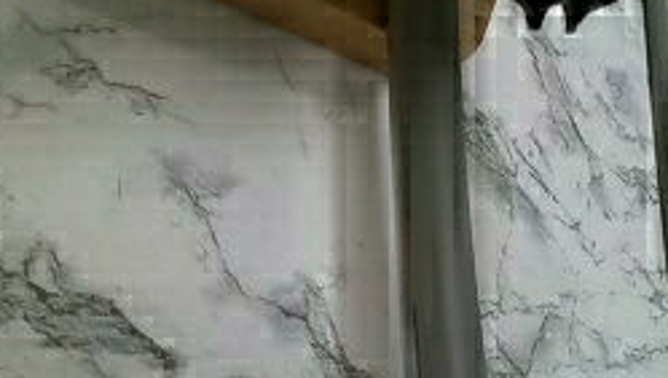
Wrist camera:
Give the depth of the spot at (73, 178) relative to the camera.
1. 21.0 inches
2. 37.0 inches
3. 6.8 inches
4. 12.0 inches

3

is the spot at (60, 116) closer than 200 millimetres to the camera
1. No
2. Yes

2

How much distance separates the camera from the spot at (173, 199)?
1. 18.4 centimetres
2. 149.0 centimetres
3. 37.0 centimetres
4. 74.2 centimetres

1

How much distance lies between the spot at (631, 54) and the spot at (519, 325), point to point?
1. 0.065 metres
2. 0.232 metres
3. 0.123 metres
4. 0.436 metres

3

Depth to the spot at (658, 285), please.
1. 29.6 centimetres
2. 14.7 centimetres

1

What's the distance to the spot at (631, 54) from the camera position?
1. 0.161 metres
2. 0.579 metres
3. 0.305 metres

3

